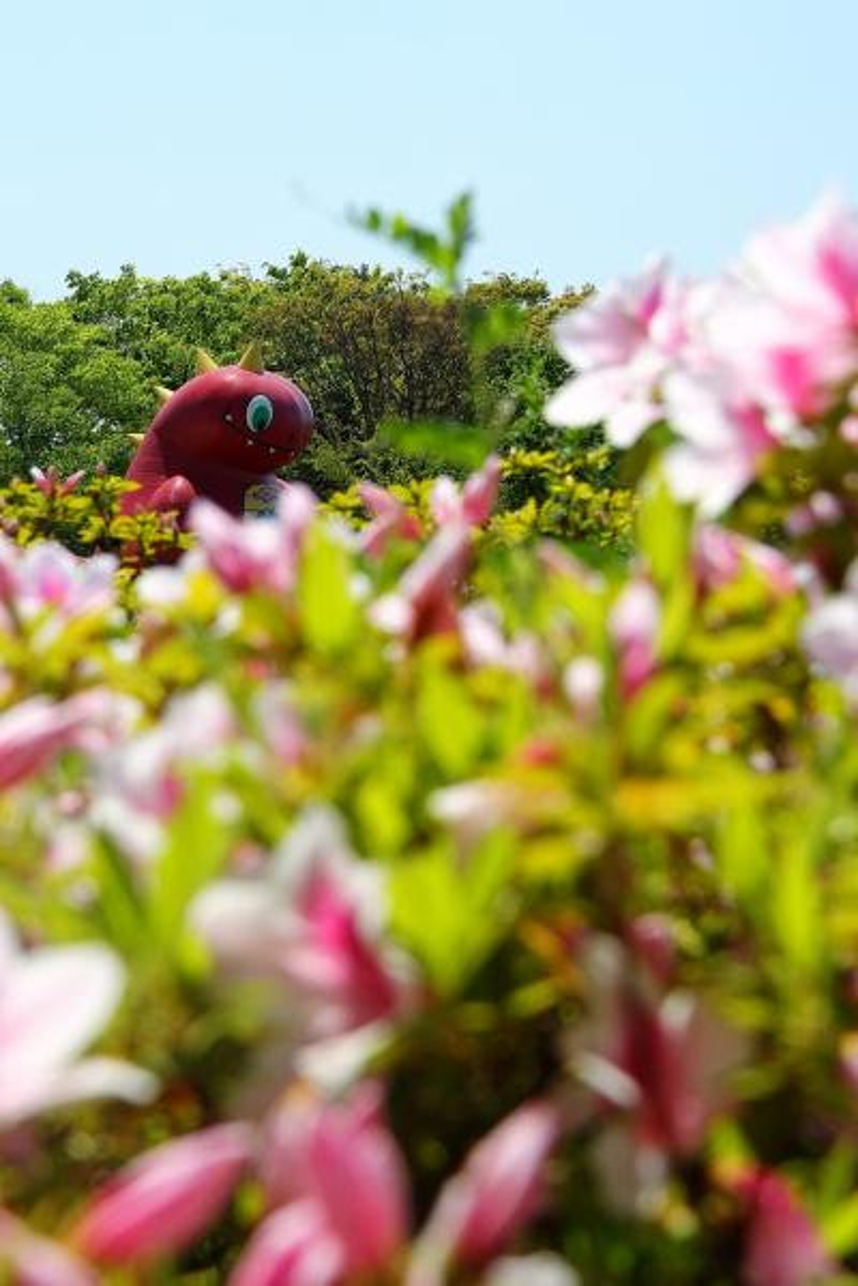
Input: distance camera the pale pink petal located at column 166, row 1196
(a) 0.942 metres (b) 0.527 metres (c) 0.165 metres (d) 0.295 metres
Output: b
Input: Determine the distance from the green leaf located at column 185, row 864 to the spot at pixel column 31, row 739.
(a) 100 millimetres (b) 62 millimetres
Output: a
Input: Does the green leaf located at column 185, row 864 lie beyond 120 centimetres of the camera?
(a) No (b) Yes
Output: a
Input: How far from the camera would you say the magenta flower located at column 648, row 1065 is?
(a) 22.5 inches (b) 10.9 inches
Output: a
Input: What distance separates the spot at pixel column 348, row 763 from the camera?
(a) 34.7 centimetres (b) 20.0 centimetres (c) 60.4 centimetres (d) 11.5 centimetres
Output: c
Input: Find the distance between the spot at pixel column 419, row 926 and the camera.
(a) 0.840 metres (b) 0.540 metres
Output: b
